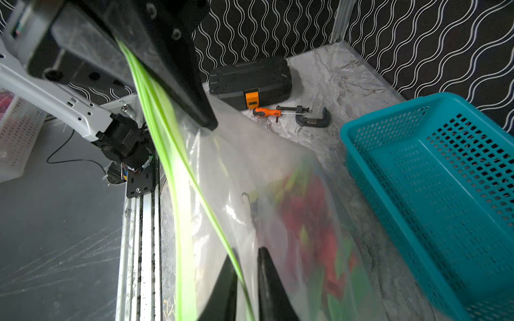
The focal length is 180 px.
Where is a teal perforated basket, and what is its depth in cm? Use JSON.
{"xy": [431, 156], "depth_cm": 42.6}
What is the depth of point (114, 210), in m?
0.45
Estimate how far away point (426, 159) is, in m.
0.42
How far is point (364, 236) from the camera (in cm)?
36.8
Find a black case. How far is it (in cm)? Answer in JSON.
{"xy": [263, 76], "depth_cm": 53.4}
